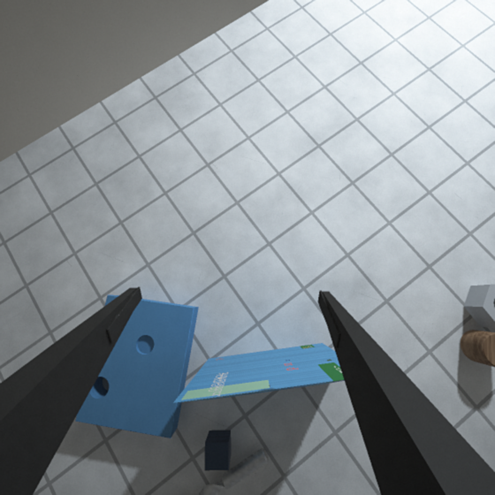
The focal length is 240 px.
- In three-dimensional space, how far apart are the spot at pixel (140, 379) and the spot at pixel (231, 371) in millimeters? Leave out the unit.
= 92
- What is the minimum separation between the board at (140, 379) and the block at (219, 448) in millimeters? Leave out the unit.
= 29
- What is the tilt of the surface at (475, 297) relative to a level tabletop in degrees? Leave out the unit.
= 90
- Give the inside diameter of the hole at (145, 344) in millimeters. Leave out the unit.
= 17
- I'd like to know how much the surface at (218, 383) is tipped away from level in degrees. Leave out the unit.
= 90
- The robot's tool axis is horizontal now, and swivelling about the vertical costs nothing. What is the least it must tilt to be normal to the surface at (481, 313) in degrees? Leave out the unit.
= 1
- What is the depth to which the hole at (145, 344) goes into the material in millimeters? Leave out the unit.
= 4
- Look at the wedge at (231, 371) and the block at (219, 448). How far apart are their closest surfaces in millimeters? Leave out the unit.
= 25
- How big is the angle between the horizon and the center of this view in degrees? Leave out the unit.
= 78
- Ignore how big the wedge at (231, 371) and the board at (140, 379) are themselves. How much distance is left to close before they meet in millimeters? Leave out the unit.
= 18
